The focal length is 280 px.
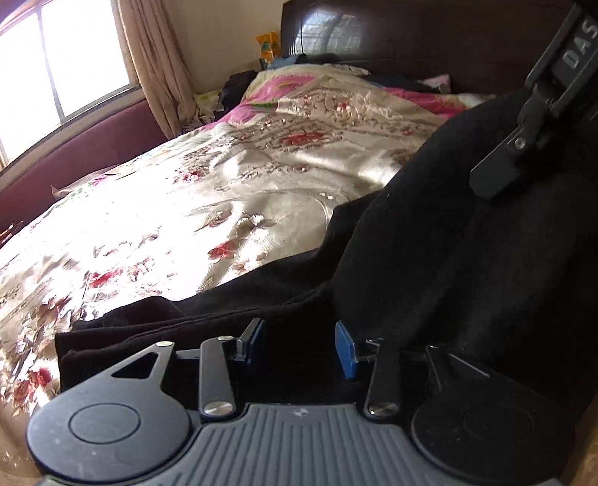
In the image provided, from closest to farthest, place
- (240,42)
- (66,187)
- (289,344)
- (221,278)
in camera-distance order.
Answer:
1. (289,344)
2. (221,278)
3. (66,187)
4. (240,42)

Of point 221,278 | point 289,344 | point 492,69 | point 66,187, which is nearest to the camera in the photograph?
point 289,344

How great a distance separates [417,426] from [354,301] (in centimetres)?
11.6

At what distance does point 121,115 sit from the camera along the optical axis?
160.6cm

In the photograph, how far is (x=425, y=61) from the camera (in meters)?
0.726

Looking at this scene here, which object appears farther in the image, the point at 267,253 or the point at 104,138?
the point at 104,138

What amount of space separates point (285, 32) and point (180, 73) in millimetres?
975

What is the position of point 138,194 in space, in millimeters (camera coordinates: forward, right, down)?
(565, -368, -115)

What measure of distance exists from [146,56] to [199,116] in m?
0.677

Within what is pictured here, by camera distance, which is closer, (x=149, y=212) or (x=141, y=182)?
(x=149, y=212)

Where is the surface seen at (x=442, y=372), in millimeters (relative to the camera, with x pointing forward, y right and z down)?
(70, 43, 38)

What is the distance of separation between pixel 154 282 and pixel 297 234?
0.175 m

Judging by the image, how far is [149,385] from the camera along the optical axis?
61 millimetres

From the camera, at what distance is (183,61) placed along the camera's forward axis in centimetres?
171.0

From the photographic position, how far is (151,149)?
70.48 inches

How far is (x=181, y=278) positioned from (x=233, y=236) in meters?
0.081

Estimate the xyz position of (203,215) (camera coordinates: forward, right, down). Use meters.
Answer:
(0.403, -0.141, -0.043)

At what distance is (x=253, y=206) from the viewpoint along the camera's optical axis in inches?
15.29

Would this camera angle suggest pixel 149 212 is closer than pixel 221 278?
No

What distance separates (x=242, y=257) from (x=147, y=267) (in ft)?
0.435

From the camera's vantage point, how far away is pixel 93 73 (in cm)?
149.1

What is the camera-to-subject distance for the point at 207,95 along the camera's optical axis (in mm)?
1842

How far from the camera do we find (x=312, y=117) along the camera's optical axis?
0.716 m
